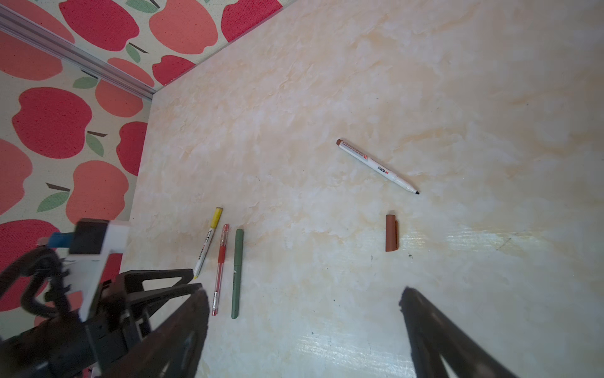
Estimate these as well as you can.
A guess about which side of the red pen at (225, 229) the white pen at (343, 145) is on turned out correct. Which side was guessed, left or right?
right

If a sheet slid horizontally across the camera's lens and covered the dark green pen at (237, 261) before the white pen at (343, 145), which side did it come in from, left or right?
left

